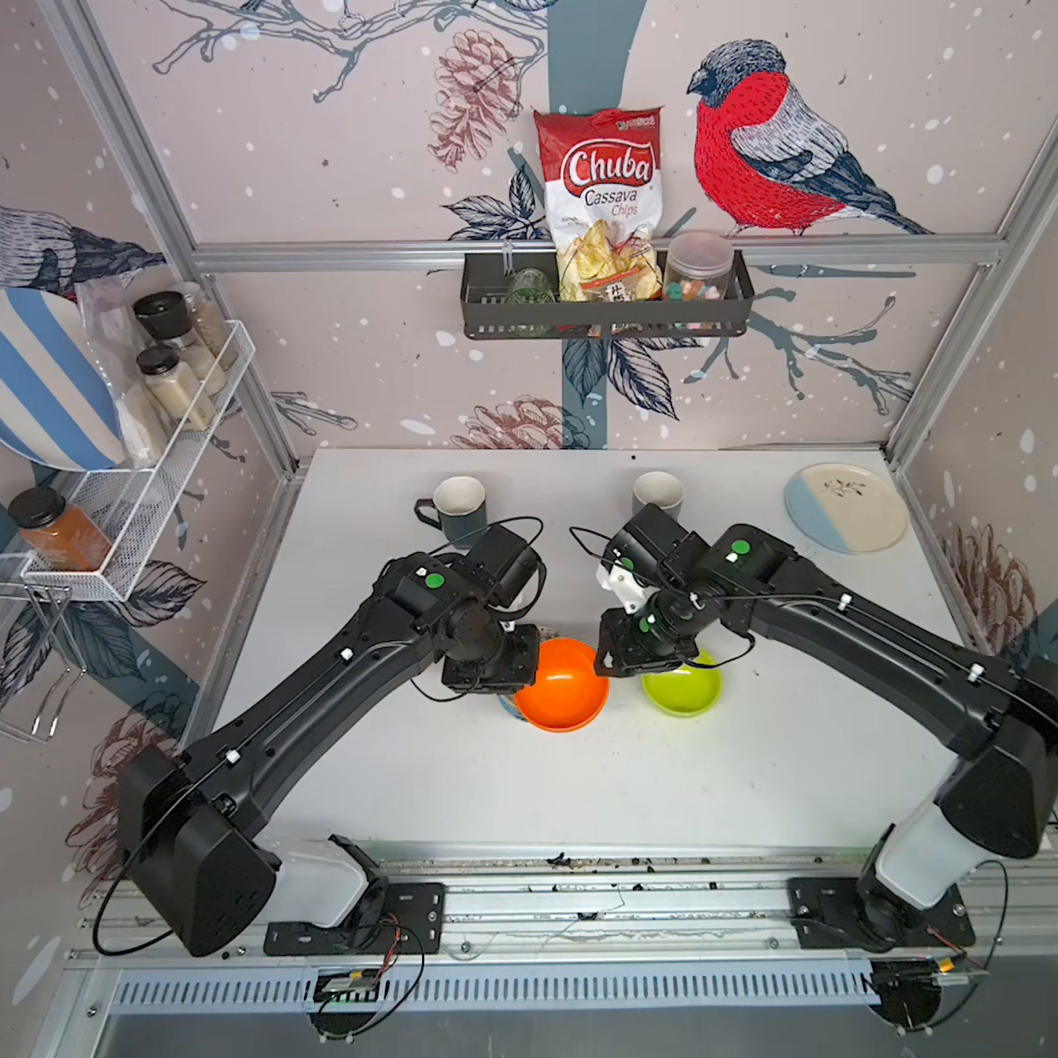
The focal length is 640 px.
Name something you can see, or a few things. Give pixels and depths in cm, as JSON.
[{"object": "blue cream ceramic plate", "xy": [835, 506], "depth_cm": 115.8}, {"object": "blue white striped plate", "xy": [27, 362], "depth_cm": 68.1}, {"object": "orange spice jar", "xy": [56, 536], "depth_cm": 62.3}, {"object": "green glass jar", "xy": [528, 287], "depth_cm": 94.6}, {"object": "clear jar pink lid", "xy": [700, 264], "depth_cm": 82.9}, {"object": "red Chuba chips bag", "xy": [602, 167], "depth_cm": 80.4}]
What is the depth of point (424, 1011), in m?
0.698
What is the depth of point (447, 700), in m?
0.633
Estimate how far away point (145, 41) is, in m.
0.754
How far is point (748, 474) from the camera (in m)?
1.209
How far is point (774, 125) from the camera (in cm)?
85.6
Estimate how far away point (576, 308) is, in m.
0.874
